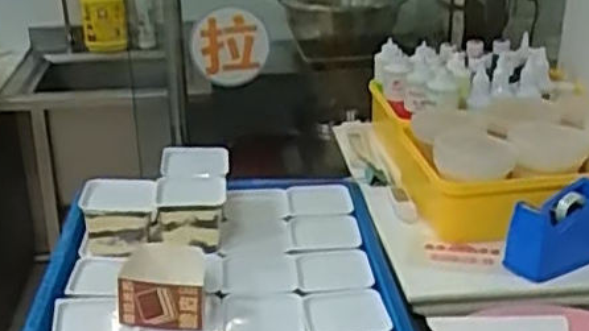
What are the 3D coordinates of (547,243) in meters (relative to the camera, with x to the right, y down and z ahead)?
(0.292, 0.091, 0.958)

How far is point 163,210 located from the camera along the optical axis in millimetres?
978

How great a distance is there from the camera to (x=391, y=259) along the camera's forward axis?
1018mm

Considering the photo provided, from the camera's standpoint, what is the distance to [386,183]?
3.964 feet

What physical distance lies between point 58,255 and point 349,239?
374 mm

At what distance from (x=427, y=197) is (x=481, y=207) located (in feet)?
0.313

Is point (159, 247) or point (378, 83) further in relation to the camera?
point (378, 83)

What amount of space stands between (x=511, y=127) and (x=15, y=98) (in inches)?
64.15

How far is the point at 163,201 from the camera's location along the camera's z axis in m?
0.989

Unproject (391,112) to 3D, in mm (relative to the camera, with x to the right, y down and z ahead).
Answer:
(156, -85, 1329)

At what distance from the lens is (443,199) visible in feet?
3.509

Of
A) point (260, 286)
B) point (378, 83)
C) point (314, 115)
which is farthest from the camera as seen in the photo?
point (314, 115)

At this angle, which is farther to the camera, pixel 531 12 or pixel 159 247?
pixel 531 12

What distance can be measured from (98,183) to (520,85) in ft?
2.186

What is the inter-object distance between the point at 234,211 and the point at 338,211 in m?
0.147

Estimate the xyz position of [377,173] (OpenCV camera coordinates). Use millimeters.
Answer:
(123, 12, 1224)

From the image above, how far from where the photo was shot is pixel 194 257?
0.924m

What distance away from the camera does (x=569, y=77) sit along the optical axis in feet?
4.423

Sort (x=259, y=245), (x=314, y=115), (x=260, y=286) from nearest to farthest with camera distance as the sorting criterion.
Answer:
1. (x=260, y=286)
2. (x=259, y=245)
3. (x=314, y=115)

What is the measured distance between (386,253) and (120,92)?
1.428 metres

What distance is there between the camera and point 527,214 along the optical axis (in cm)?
95.2

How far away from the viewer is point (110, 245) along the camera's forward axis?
3.225ft

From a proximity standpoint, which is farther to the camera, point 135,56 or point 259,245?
point 135,56
